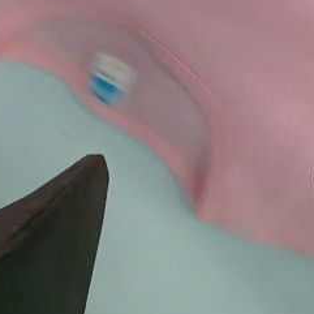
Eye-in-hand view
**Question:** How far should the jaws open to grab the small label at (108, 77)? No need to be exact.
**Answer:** ~3 cm

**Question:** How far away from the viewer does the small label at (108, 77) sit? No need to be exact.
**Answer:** ~32 cm

